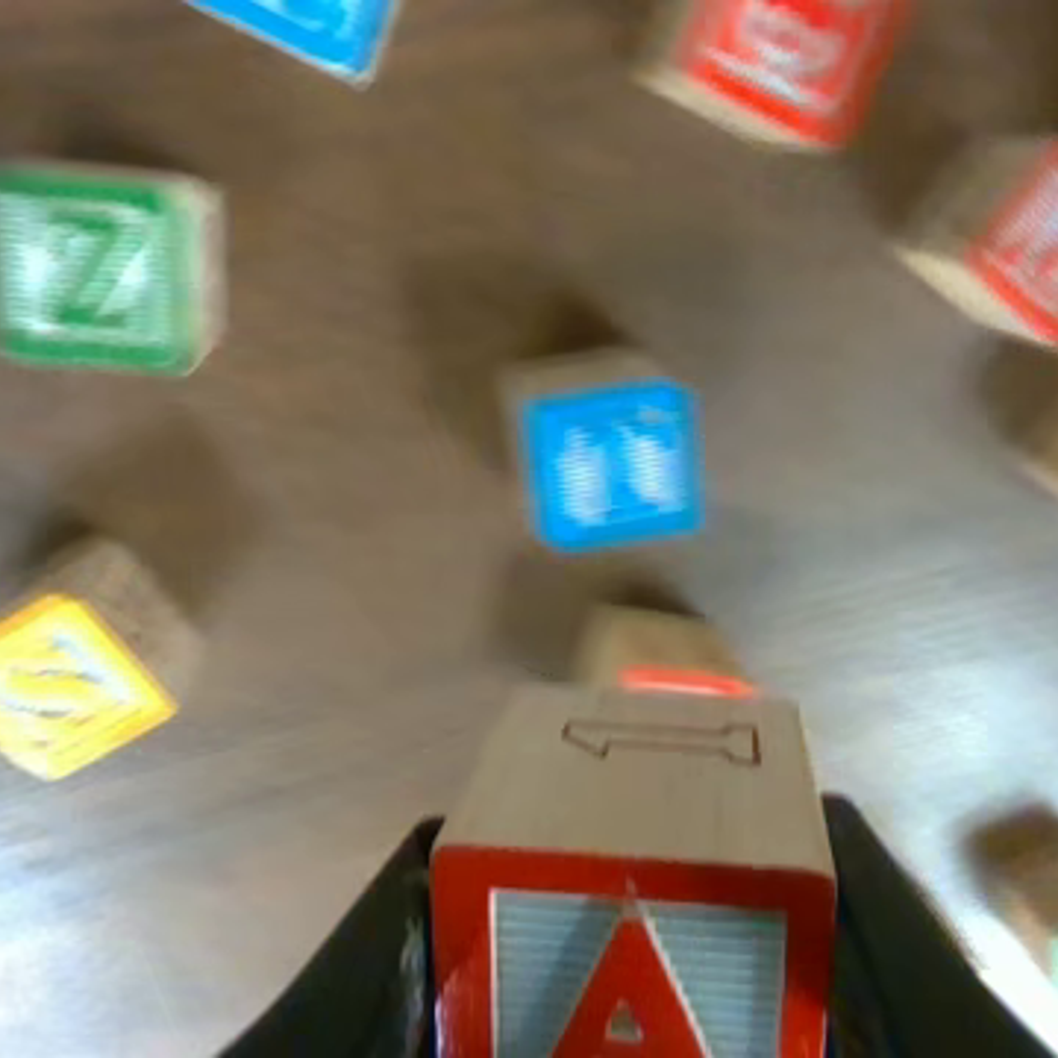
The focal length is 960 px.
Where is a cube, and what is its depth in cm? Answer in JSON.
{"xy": [633, 856], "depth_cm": 7.1}
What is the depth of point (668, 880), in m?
0.071
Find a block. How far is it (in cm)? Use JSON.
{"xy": [66, 677], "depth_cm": 17.7}
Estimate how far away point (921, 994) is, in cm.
6.2
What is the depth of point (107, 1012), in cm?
24.5
